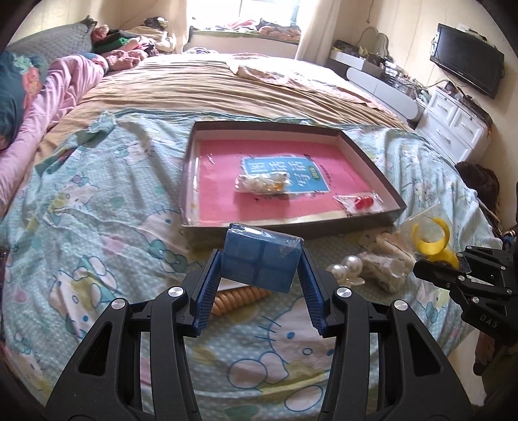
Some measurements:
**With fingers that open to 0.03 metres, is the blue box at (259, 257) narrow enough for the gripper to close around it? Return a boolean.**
False

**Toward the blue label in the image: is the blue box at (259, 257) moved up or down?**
up

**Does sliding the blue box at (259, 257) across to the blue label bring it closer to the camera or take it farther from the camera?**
farther

